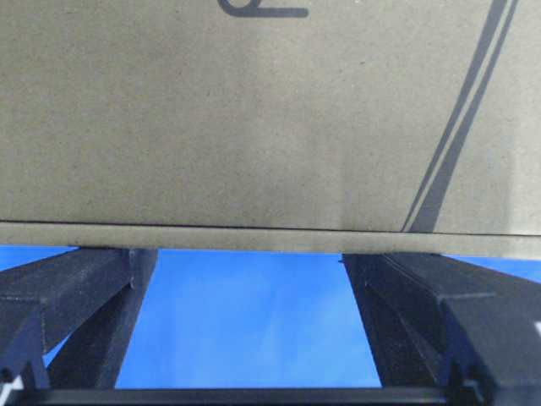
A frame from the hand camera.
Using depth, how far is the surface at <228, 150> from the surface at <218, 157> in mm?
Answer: 3 mm
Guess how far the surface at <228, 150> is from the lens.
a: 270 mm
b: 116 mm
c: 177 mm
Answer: b
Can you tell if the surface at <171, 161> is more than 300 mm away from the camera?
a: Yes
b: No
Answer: b
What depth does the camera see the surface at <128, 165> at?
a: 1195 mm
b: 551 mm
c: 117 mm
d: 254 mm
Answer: c
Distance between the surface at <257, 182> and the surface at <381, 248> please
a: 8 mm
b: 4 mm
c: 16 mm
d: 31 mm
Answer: d
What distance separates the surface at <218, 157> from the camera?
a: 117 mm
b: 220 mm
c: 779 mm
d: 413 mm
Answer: a
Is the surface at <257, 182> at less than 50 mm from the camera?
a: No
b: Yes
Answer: a
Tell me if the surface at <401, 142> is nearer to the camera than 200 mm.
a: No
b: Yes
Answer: b
